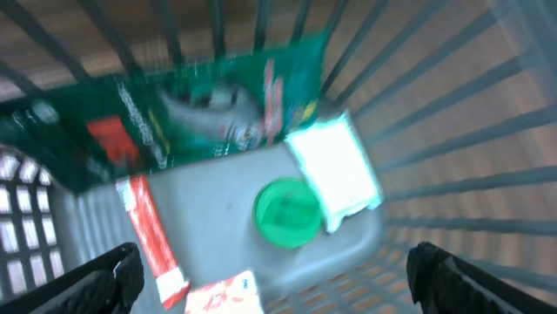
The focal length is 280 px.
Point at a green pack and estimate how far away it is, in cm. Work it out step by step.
Position in the image: (110, 127)
Opposite edges: (23, 151), (320, 77)
Span in pixels = sqrt((320 - 23)^2 + (151 - 77)^2) = 306 px
Physical span ≈ 28.1 cm
Depth = focal length * physical span / span in pixels = 280 * 28.1 / 306 = 25.7 cm
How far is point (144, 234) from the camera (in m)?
0.310
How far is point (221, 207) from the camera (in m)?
0.337
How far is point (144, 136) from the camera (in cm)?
27.9
